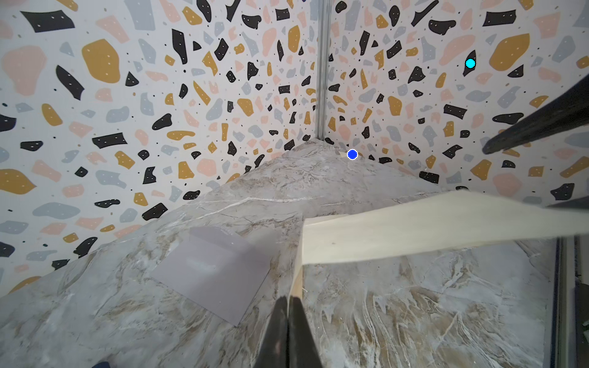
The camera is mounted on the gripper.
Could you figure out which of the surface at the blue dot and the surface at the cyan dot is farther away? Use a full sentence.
In this photo, of the surface at the blue dot and the surface at the cyan dot, the more distant one is the surface at the blue dot.
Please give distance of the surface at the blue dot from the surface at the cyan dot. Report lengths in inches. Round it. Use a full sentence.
Measured in 3D, the distance from the surface at the blue dot to the surface at the cyan dot is 14 in.
